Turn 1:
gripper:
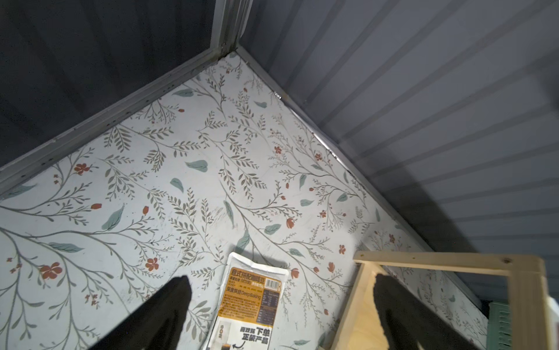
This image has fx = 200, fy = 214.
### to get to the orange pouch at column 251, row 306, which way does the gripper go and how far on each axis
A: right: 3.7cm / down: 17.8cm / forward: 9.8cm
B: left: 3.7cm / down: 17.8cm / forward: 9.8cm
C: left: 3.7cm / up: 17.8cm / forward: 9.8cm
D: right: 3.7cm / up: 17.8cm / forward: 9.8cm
B

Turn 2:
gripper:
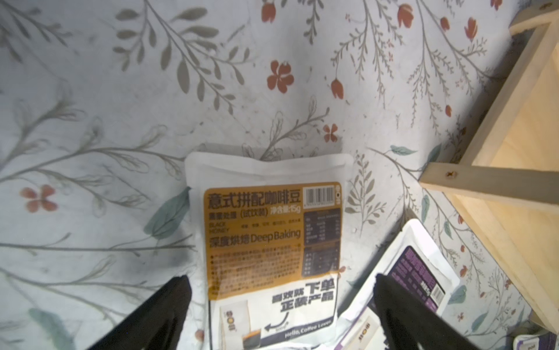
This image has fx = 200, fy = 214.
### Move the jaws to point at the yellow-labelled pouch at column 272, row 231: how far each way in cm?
Left: 0.4cm / up: 1.5cm

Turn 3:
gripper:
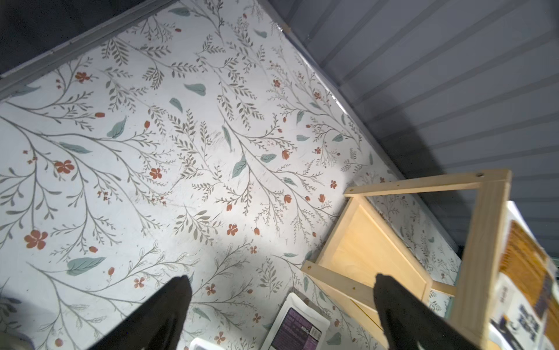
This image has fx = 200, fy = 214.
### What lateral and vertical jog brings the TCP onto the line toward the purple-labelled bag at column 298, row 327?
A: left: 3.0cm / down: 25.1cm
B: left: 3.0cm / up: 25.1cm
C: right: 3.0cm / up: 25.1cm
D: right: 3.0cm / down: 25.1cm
D

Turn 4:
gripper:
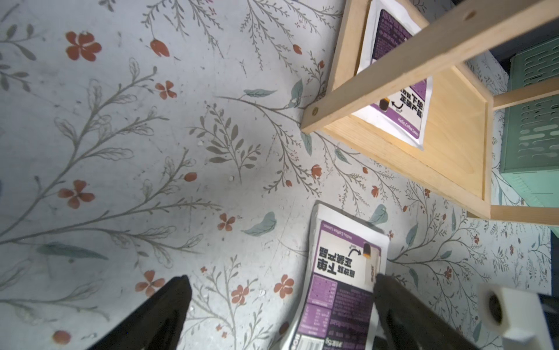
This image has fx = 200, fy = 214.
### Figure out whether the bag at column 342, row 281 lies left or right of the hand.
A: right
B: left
A

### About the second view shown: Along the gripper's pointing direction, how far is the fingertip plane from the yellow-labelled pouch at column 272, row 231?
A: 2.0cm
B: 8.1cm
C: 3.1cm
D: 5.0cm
A

